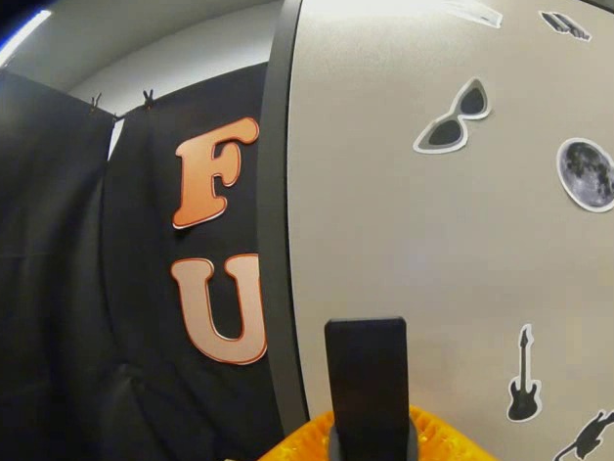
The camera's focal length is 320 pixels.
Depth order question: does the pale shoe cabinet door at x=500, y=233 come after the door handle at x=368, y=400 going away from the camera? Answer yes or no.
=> yes
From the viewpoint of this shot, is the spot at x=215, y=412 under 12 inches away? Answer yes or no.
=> no
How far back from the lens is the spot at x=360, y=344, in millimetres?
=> 113
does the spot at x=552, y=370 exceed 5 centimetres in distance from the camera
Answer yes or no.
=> yes
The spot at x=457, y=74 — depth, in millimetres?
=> 149
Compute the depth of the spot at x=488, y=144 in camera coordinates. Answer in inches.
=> 5.4
